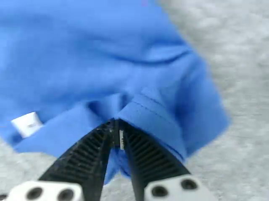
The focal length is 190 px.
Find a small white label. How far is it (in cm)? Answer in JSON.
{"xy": [27, 124], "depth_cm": 15.0}
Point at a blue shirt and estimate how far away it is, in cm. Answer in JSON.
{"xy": [105, 63], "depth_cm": 13.7}
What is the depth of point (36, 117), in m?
0.150
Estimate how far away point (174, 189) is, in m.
0.075
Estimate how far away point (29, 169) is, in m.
0.217
